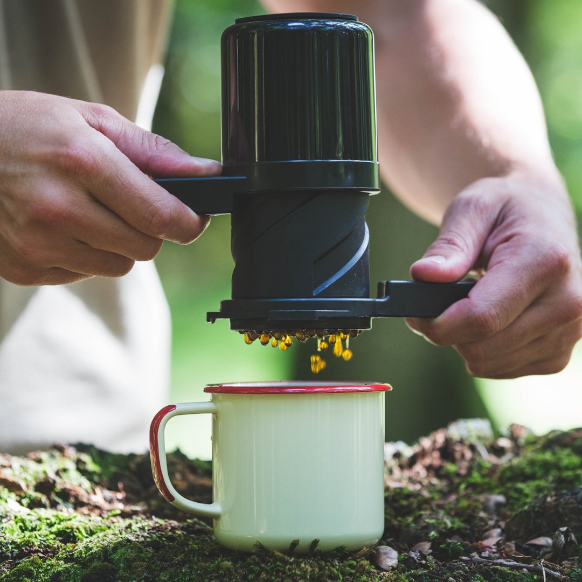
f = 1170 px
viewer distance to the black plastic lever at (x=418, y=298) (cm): 58.1
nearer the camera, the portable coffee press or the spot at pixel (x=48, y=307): portable coffee press
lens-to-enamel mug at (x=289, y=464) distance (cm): 53.9
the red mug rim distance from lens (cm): 55.2
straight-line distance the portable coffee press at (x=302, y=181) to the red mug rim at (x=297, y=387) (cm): 9.8
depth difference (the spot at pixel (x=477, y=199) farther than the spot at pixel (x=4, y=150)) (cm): 13.0
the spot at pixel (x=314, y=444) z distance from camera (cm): 54.0
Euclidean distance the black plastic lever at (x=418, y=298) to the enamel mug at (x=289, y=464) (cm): 10.8
